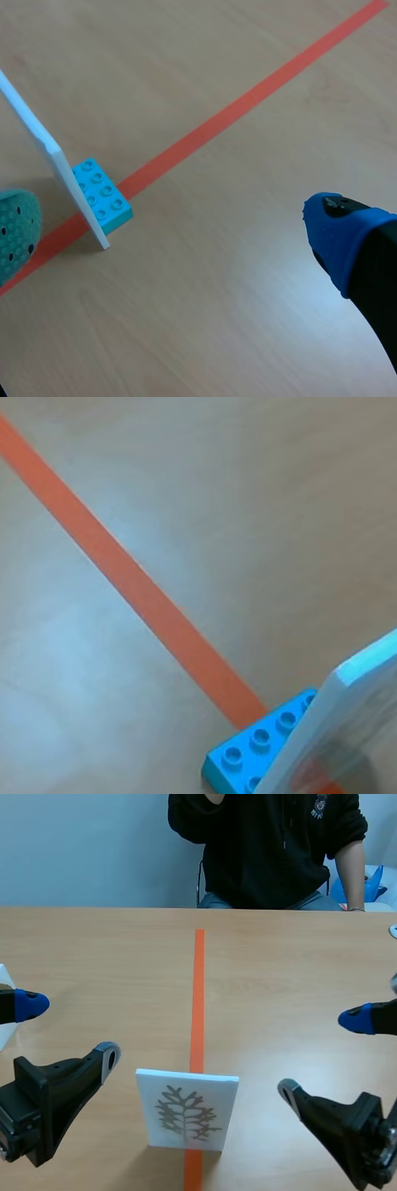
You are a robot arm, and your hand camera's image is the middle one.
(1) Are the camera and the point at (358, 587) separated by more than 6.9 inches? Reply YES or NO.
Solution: YES
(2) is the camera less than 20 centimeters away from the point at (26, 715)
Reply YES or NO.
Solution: NO
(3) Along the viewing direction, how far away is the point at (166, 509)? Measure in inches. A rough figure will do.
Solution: Seen from the camera, the point at (166, 509) lies at a depth of 15 inches.
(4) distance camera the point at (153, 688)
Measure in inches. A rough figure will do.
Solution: The estimated depth of the point at (153, 688) from the camera is 13 inches.
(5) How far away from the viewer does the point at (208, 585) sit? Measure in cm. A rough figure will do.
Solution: The z-distance from the camera to the point at (208, 585) is 36 centimeters.
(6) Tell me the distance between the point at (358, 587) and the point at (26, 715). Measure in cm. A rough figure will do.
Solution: The point at (26, 715) lies at a distance from the point at (358, 587) of about 20 centimeters.
